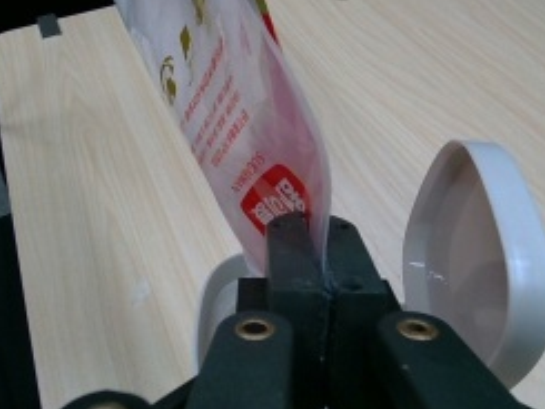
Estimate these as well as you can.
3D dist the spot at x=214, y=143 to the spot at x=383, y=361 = 3.4 inches
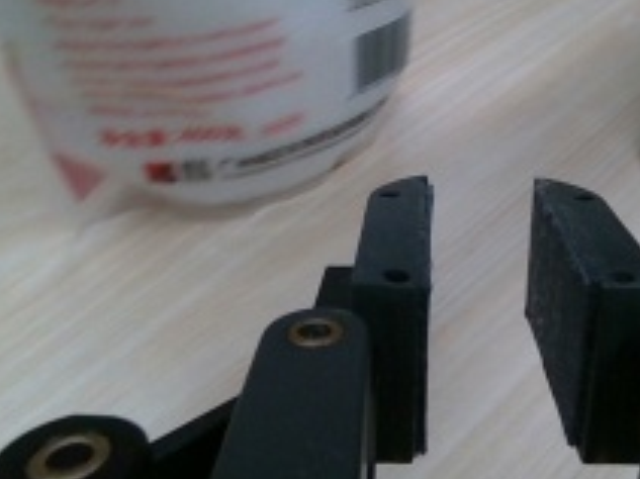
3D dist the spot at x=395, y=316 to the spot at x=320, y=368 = 0.6 inches
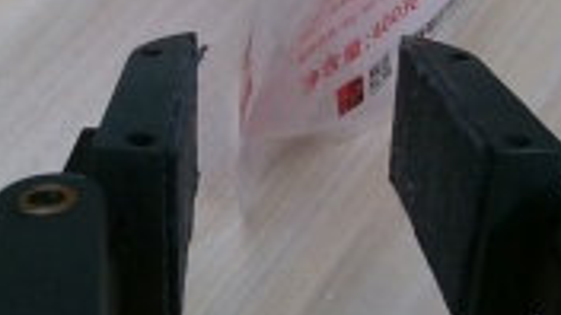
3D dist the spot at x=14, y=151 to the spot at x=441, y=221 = 4.5 inches
